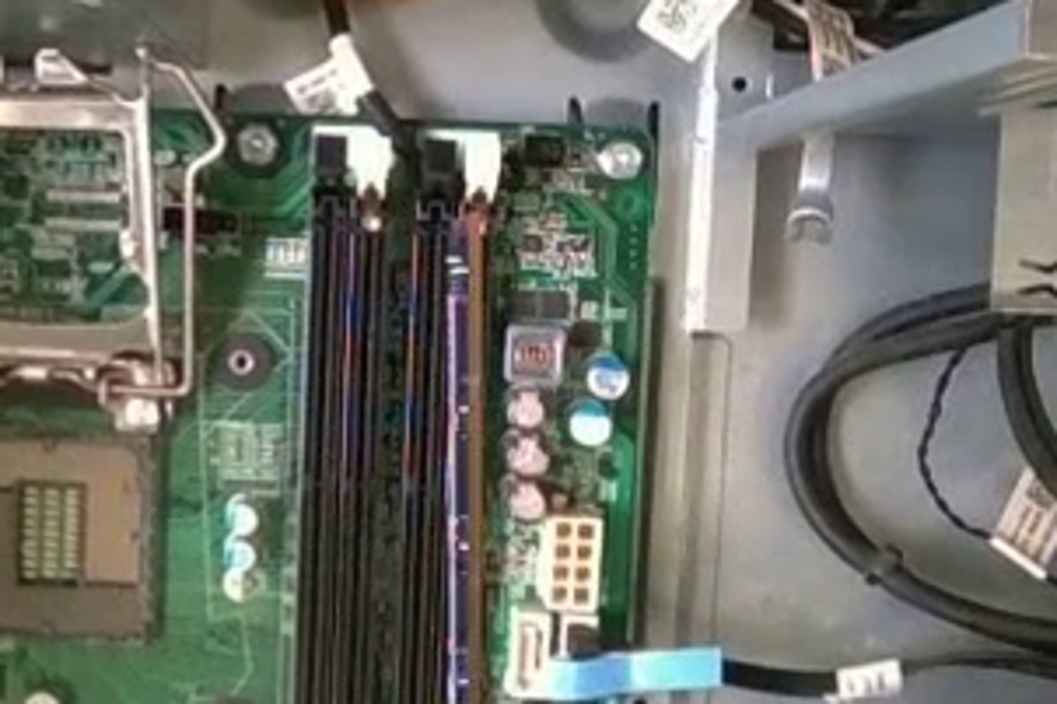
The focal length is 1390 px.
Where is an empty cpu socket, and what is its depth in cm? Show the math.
Location: (54, 537)
Edge pixels: (52, 439), (52, 635)
Apparent span = 635 − 439 = 196 px
Real span ≈ 4.0 cm
Distance = focal length × real span / apparent span = 1390 × 4.0 / 196 = 28.4 cm
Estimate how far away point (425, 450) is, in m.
0.275
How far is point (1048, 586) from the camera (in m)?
0.290
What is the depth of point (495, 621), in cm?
27.4
